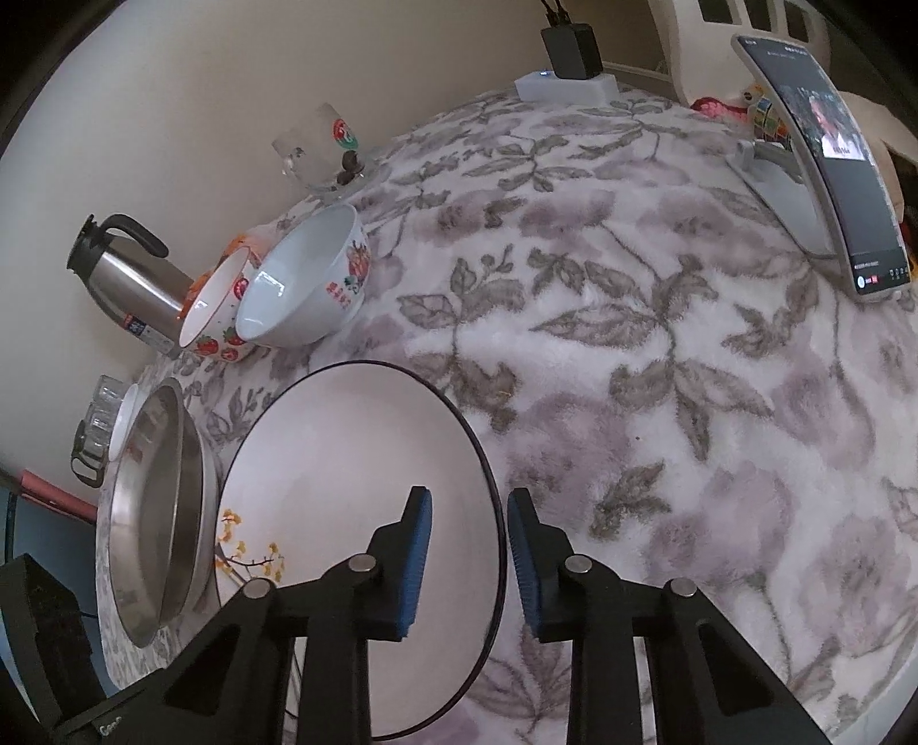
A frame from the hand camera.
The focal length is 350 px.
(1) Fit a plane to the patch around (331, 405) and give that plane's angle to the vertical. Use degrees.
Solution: 51
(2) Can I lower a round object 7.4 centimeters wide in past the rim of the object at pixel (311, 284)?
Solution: yep
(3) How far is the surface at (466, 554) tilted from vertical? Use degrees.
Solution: 57
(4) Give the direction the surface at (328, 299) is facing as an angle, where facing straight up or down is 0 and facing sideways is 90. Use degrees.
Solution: 73
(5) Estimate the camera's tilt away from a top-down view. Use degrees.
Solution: 38
